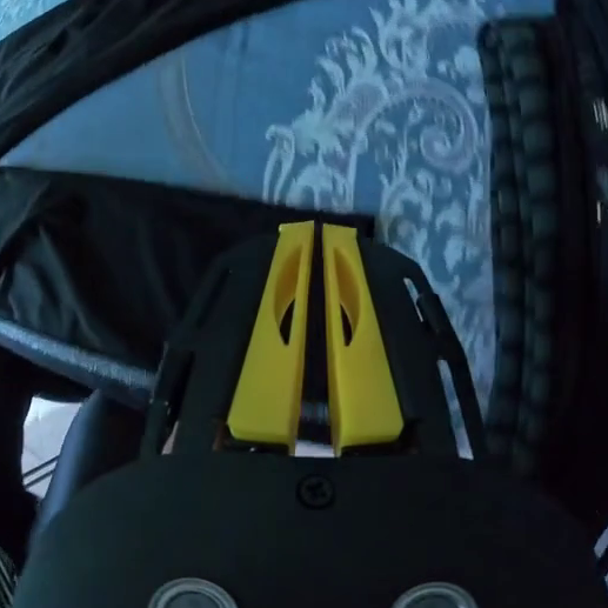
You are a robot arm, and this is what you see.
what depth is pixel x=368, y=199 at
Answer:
Maybe 32.9 cm.
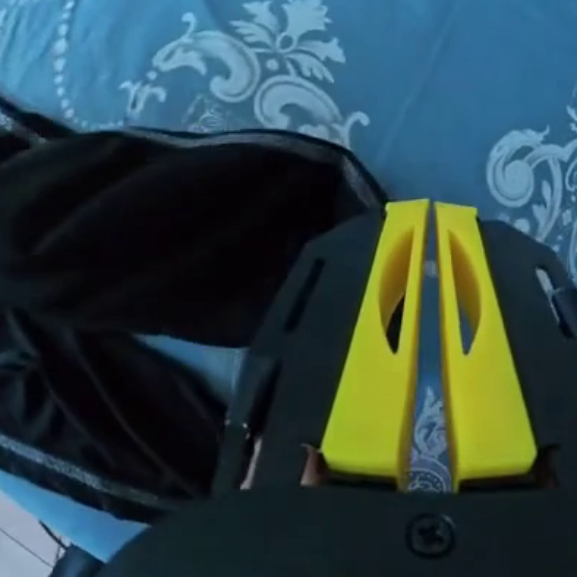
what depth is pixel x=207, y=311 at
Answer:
Maybe 55.3 cm.
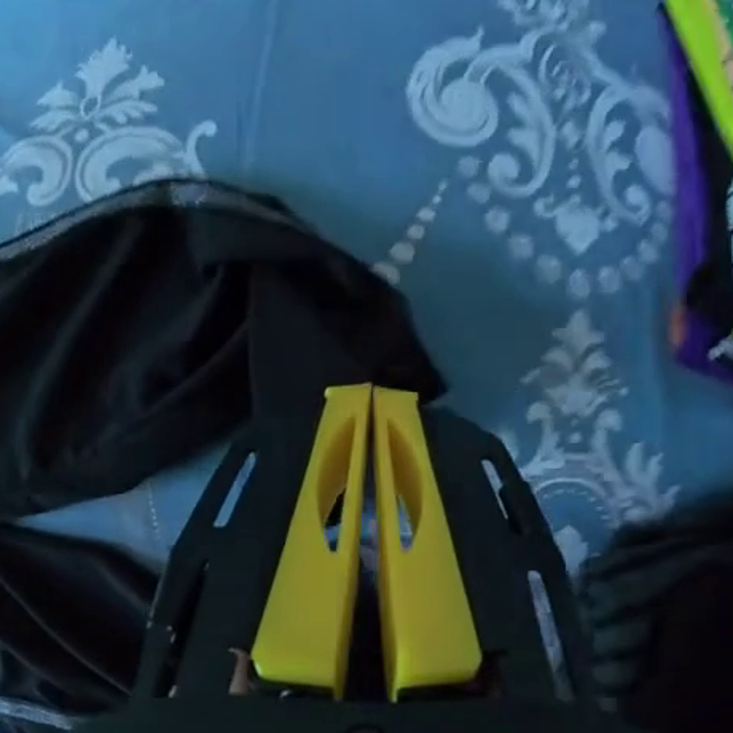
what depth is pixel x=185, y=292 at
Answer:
Maybe 37.0 cm.
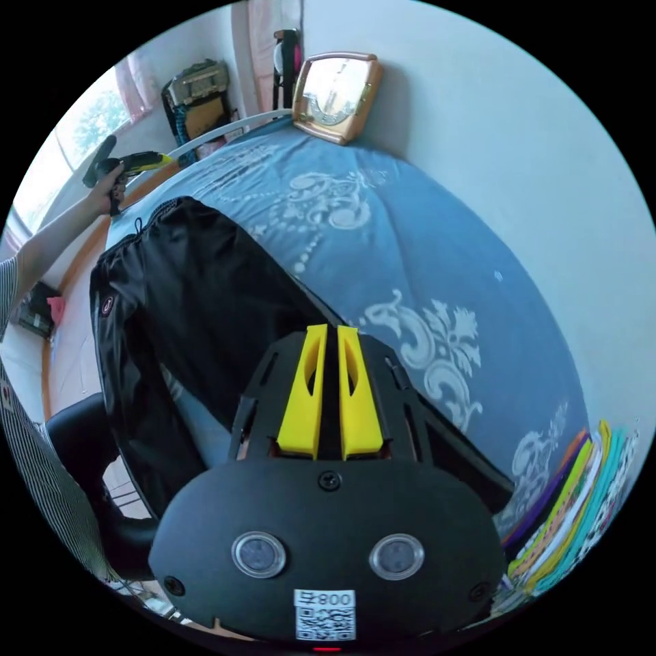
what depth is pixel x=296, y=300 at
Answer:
Maybe 36.9 cm.
